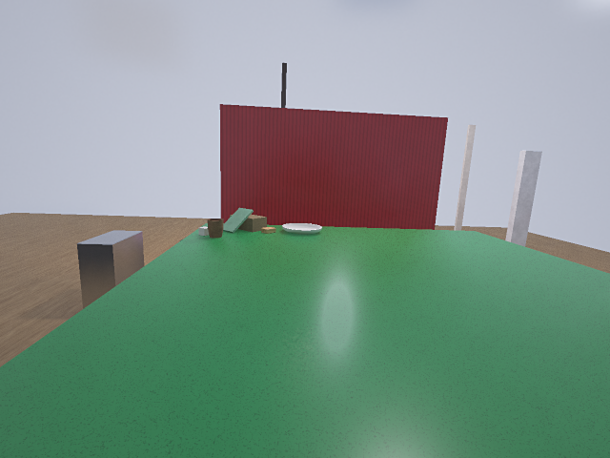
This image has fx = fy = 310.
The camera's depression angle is 11 degrees.
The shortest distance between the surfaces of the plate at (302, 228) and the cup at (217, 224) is 21.3 centimeters.
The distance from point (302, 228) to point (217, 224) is 33.6 centimeters.
